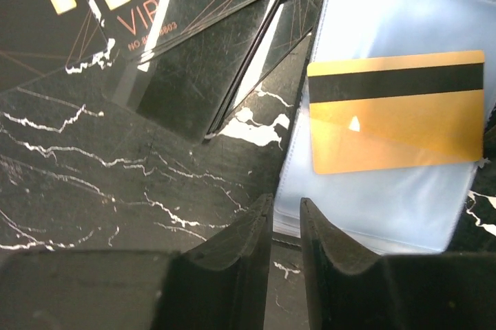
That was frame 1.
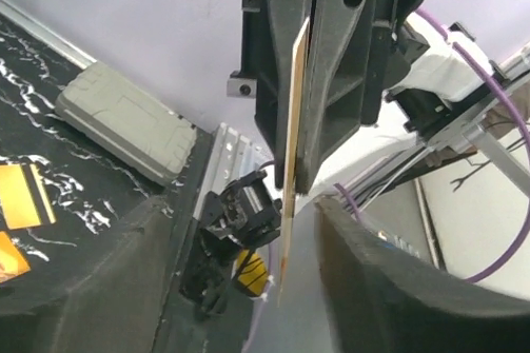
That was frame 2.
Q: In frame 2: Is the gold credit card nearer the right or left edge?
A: left
